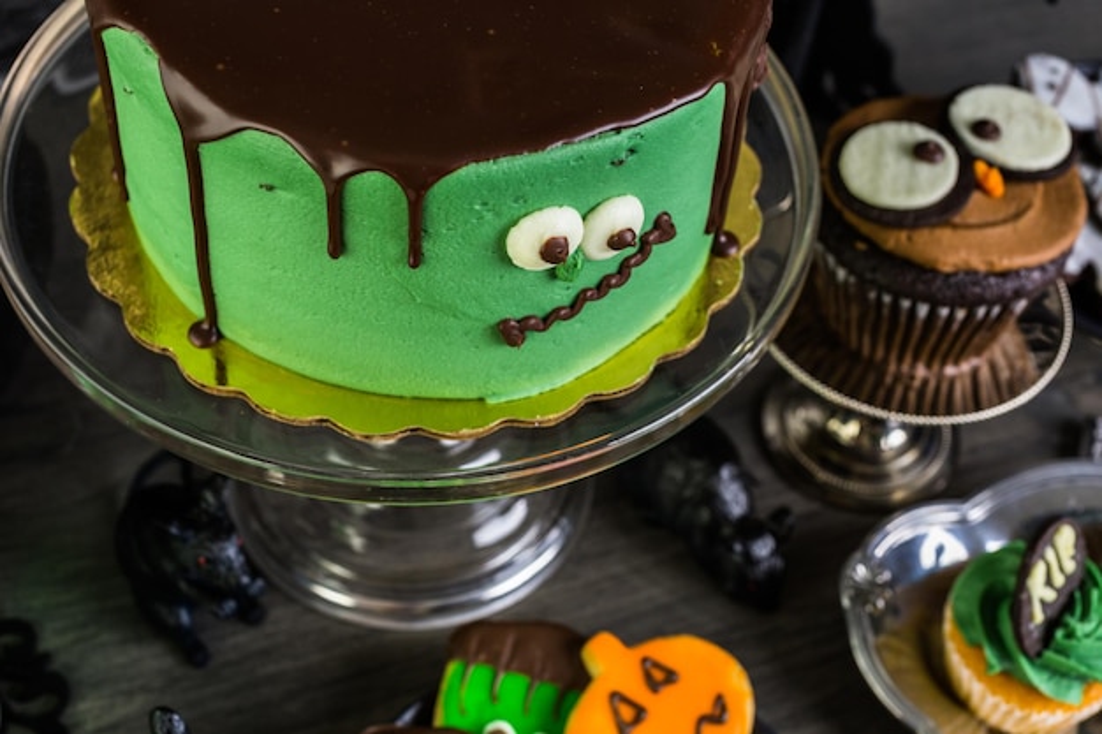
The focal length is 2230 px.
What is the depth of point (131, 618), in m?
0.678
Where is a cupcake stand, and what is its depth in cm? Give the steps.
Location: (877, 423)
Edge pixels: (768, 447), (1064, 359)
Size in the image = √((1064 − 768)² + (447 − 359)²) = 309 px
Real size ≈ 10.1 cm
Distance from the camera = focal length × real size ÷ size in the image = 2230 × 10.1 ÷ 309 = 72.9 cm
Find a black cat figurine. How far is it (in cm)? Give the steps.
Location: (185, 553)
Edge pixels: (154, 456), (208, 660)
Size in the image = √((208 − 154)² + (660 − 456)²) = 211 px
Real size ≈ 6.2 cm
Distance from the camera = focal length × real size ÷ size in the image = 2230 × 6.2 ÷ 211 = 65.5 cm
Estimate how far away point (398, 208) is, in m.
0.544
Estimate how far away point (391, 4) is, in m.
0.556
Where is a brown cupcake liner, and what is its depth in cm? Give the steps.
Location: (910, 377)
Edge pixels: (777, 345), (1030, 388)
Size in the image = √((1030 − 777)² + (388 − 345)²) = 257 px
Real size ≈ 8.2 cm
Distance from the camera = focal length × real size ÷ size in the image = 2230 × 8.2 ÷ 257 = 71.2 cm
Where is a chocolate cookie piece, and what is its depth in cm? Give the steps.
Location: (1046, 583)
Edge pixels: (1023, 650), (1069, 520)
Size in the image = √((1069 − 1023)² + (650 − 520)²) = 138 px
Real size ≈ 3.9 cm
Distance from the camera = focal length × real size ÷ size in the image = 2230 × 3.9 ÷ 138 = 63.0 cm
